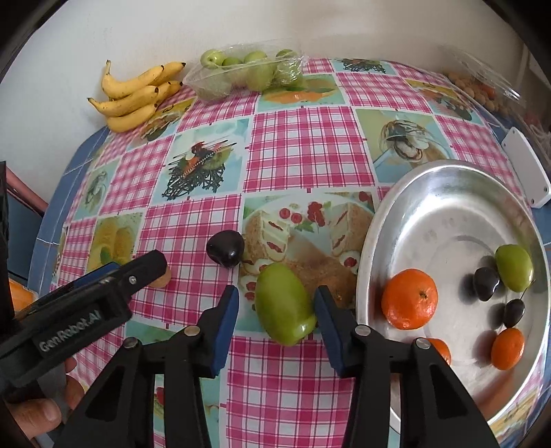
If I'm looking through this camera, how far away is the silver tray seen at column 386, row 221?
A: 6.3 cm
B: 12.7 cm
B
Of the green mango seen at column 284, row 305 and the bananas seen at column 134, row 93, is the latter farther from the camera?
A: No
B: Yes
B
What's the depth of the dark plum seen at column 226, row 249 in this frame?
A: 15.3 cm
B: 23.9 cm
A
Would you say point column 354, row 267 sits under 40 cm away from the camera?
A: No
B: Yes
B
